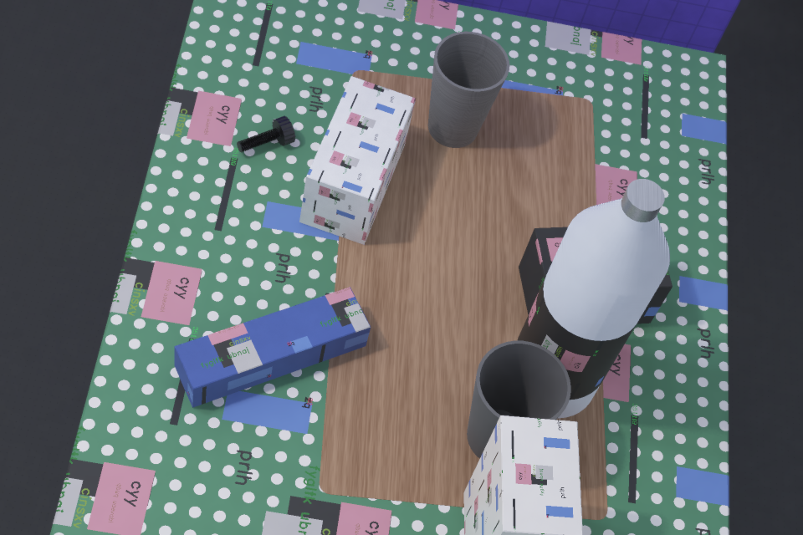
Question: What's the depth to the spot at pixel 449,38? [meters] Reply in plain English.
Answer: Approximately 1.39m.

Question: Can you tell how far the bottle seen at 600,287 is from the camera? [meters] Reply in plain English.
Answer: Looks like 1.11m.

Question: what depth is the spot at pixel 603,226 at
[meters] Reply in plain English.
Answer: I'd say 1.10m.

